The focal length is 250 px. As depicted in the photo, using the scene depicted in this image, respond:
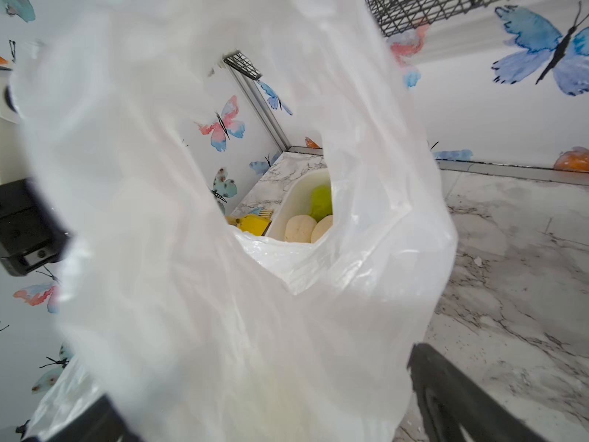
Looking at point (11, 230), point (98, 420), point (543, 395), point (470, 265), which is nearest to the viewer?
point (98, 420)

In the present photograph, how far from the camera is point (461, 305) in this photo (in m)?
0.316

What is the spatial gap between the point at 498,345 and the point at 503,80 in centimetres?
31.5

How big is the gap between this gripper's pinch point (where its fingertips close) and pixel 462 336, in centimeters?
29.3

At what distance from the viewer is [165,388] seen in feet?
0.263

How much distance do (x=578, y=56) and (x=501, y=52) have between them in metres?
0.070

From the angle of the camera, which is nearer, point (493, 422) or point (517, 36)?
point (493, 422)

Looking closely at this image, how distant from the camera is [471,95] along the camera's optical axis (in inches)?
14.86

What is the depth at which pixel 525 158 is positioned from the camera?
391 mm

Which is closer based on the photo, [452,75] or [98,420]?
[98,420]

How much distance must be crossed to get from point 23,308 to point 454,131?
94.2 centimetres

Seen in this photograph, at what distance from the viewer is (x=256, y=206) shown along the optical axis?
2.241 feet

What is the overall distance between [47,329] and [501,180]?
96.4cm

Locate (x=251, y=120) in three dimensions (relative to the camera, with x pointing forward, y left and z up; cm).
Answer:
(75.9, 13.2, 29.1)

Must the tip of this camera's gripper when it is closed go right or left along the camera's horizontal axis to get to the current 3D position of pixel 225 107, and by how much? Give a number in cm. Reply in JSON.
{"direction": "left", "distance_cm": 19.7}

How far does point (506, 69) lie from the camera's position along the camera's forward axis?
33.0 cm

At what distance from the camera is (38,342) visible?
55.8 cm

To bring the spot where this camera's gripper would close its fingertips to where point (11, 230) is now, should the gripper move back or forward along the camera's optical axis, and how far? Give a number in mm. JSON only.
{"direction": "forward", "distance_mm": 68}

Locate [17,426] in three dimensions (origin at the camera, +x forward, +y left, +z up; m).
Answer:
(0.561, 0.653, -0.450)

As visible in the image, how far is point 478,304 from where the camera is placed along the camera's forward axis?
0.309m

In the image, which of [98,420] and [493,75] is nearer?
[98,420]

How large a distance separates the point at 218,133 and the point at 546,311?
73.6cm

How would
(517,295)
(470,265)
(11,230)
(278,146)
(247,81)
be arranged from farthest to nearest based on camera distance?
(278,146) > (247,81) > (470,265) > (517,295) > (11,230)

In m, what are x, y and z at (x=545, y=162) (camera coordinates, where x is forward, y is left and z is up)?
(0.376, -0.369, 0.080)

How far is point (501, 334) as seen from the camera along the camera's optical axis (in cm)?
28.2

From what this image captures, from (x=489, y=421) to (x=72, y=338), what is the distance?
0.393 ft

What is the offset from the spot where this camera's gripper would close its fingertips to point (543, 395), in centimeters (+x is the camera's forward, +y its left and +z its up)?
(14.6, -23.7, -10.3)
